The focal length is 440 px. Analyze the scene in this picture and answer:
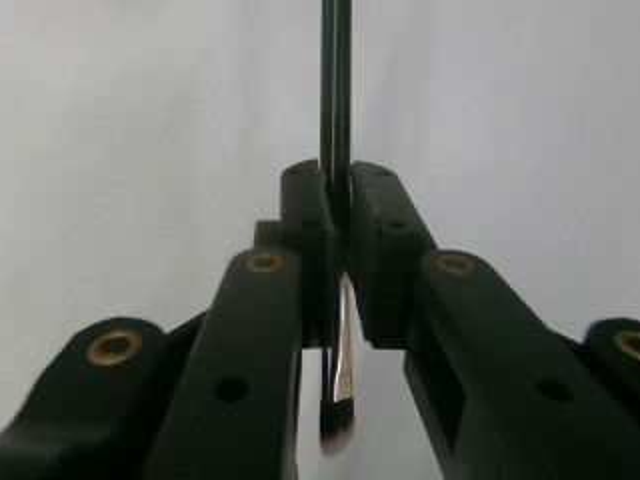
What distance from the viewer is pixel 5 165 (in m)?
0.192

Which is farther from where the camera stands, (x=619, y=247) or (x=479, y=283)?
(x=619, y=247)

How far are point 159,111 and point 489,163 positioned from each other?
14.7 cm

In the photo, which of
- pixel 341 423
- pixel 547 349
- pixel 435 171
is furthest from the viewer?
pixel 435 171

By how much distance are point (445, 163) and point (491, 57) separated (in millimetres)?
55

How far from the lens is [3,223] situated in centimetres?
18.7

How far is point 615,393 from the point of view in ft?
0.201

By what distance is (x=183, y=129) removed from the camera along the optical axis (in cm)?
19.2

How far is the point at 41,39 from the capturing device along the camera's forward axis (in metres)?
0.204

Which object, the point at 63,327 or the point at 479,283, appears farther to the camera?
the point at 63,327

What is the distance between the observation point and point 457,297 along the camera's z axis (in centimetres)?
7.3

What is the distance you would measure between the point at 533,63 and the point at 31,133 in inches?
8.98

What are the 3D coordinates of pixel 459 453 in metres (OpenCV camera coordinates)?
(0.022, 0.033, 0.068)

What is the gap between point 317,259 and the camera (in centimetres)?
8.9

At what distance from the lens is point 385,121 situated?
0.621 feet

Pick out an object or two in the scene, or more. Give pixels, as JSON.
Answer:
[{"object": "brush", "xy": [337, 91]}]

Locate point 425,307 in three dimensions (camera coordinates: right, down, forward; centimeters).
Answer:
(1.9, 1.2, 7.8)

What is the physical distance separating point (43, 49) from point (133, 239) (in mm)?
107
